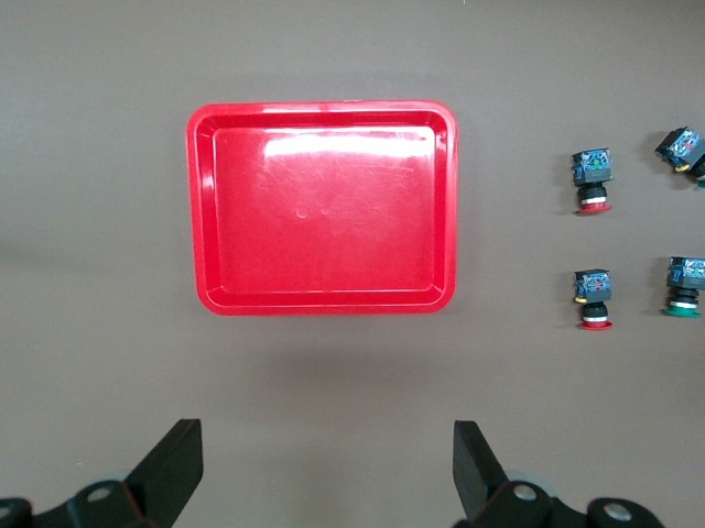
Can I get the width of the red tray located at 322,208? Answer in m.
0.337 m

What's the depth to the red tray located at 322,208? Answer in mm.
566 mm

